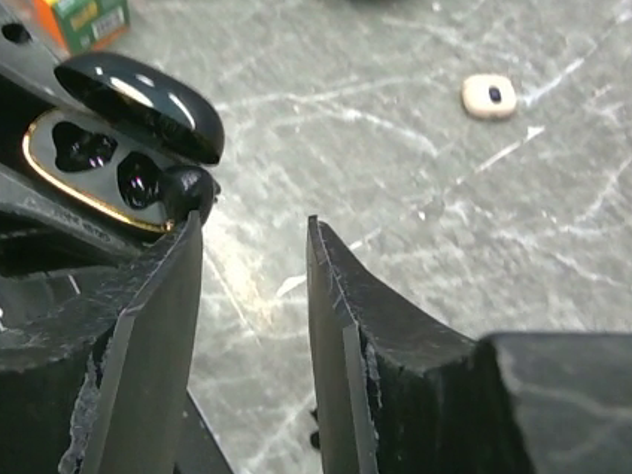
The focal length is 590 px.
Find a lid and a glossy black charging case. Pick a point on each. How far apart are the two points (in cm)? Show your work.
Lid: at (117, 85), depth ≈ 15.6 cm
Glossy black charging case: at (133, 155), depth ≈ 16.9 cm
Offset in the image plane ≈ 1.9 cm
Depth offset = 16.9 − 15.6 = 1.3 cm
Straight-line distance = √(offset in the image plane² + depth offset²) = √(1.9² + 1.3²) = 2.3 cm
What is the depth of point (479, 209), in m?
0.553
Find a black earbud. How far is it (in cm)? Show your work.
Pixel: (84, 149)
Opposite edges: (55, 147), (117, 147)
Apparent size = 117 − 55 = 62 px
Actual size ≈ 1.7 cm
Depth = focal length × actual size / apparent size = 590 × 1.7 / 62 = 16.2 cm
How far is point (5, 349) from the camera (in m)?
0.069
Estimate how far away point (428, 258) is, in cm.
52.5
